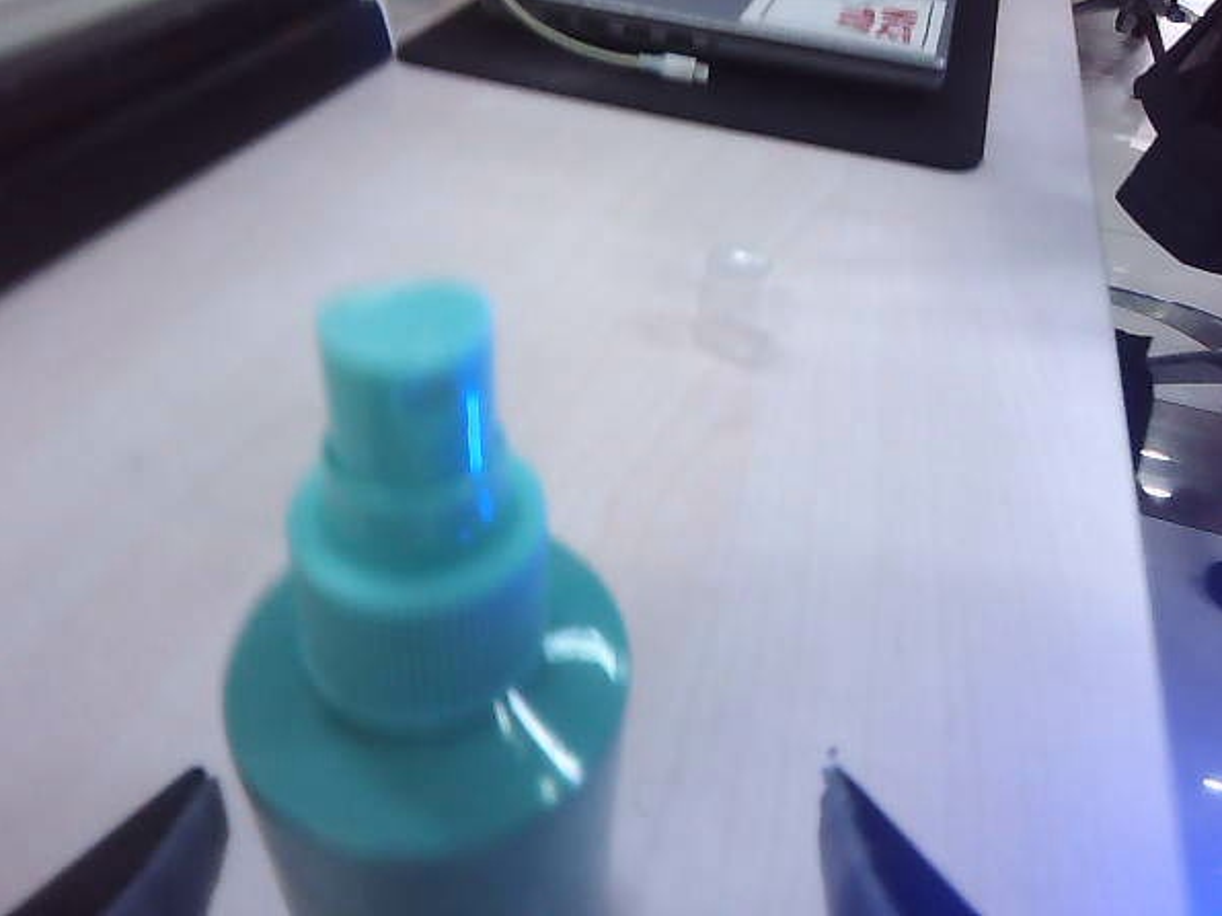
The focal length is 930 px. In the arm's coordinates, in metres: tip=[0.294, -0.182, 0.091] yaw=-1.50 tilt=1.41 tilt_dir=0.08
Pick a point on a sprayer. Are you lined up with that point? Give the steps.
Sprayer: at (424, 691)
Spot straight below the gripper: (513, 799)
Gap right in the image ~ -0.007 m
Gap up in the image ~ 0.002 m
Image right, in the arm's axes = (cos(yaw), sin(yaw)) = (cos(-1.50), sin(-1.50)) = (0.071, -0.997)
Image up, in the arm's axes = (-sin(yaw), cos(yaw)) = (0.997, 0.071)
Move = gap right * image right + gap up * image up = -0.007 * (0.071, -0.997) + 0.002 * (0.997, 0.071) = (0.001, 0.007) m
Goal = tip + move = (0.294, -0.182) + (0.001, 0.007) = (0.295, -0.175) m
Distance to move = sqrt(0.001**2 + 0.007**2) = 0.007 m
Lined up (within 0.02 m)? 0.007 < 0.02, so yes
